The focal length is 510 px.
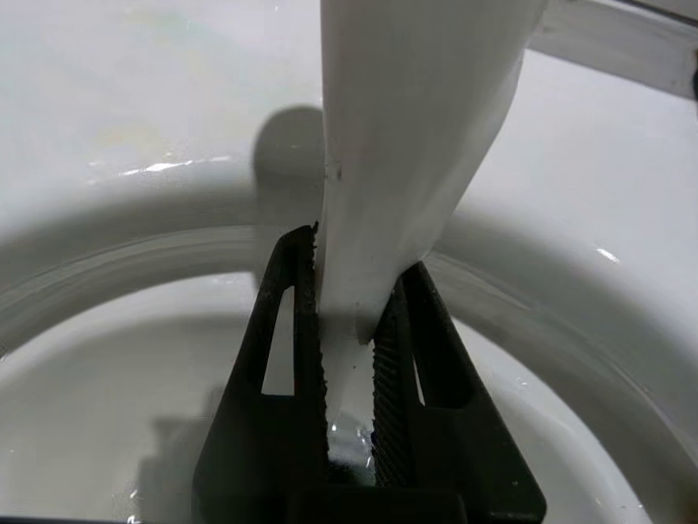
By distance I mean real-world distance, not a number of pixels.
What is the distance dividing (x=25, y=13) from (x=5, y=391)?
0.115 metres

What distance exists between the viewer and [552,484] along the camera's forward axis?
179 mm

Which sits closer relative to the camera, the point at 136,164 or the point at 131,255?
the point at 136,164

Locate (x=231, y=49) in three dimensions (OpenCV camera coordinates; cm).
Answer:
(-2.9, -5.3, 12.4)

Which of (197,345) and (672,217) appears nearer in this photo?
(672,217)

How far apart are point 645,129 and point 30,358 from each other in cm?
19.2

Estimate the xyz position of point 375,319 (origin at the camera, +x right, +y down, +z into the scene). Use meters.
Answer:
(0.005, 0.012, 0.110)

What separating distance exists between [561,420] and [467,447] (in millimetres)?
111

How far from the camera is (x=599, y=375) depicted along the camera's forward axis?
0.502ft

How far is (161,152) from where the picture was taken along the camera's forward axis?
0.115m

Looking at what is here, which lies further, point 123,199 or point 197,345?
point 197,345

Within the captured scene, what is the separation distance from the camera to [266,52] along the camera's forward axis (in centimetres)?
12.6

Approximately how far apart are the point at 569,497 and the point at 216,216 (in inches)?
5.93

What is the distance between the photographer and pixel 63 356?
0.159 metres

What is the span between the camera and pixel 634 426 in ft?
0.520

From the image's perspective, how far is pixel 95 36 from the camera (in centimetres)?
11.7

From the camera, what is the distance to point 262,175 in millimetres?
123

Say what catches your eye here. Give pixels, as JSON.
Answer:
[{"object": "toilet brush", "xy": [409, 103]}]
